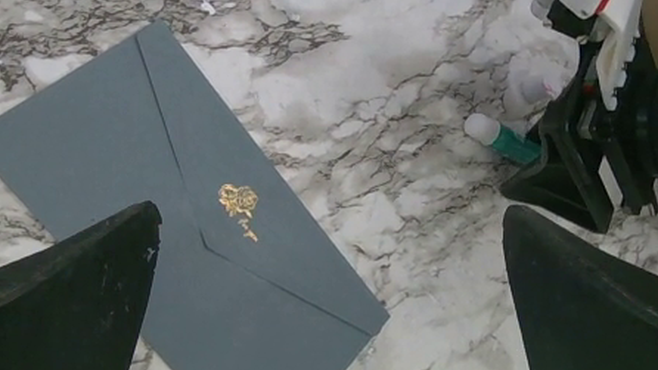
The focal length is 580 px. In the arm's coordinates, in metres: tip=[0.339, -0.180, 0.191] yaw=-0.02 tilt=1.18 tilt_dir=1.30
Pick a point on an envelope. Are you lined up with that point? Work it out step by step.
Envelope: pixel (260, 314)
Going straight down, the gripper lands at: (165, 251)
Offset right in the image ≈ 0.054 m
Offset up in the image ≈ -0.033 m
Image right, in the arm's axes = (cos(yaw), sin(yaw)) = (cos(-0.02), sin(-0.02)) = (1.000, -0.020)
Image up, in the arm's axes = (-sin(yaw), cos(yaw)) = (0.020, 1.000)
Move = offset right * image right + offset up * image up = 0.054 * (1.000, -0.020) + (-0.033) * (0.020, 1.000) = (0.053, -0.034) m
Target = tip + move = (0.339, -0.180) + (0.053, -0.034) = (0.392, -0.214) m
Length of the move = sqrt(0.053^2 + (-0.034)^2) = 0.063 m
Lined up (within 0.02 m)? 0.063 >= 0.02, so no
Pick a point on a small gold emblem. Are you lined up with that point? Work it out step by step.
Small gold emblem: pixel (241, 201)
Going straight down, the gripper lands at: (165, 251)
Offset right in the image ≈ 0.038 m
Offset up in the image ≈ 0.029 m
Image right, in the arm's axes = (cos(yaw), sin(yaw)) = (cos(-0.02), sin(-0.02)) = (1.000, -0.020)
Image up, in the arm's axes = (-sin(yaw), cos(yaw)) = (0.020, 1.000)
Move = offset right * image right + offset up * image up = 0.038 * (1.000, -0.020) + 0.029 * (0.020, 1.000) = (0.039, 0.028) m
Target = tip + move = (0.339, -0.180) + (0.039, 0.028) = (0.378, -0.152) m
Length of the move = sqrt(0.039^2 + 0.028^2) = 0.048 m
Lined up (within 0.02 m)? 0.048 >= 0.02, so no
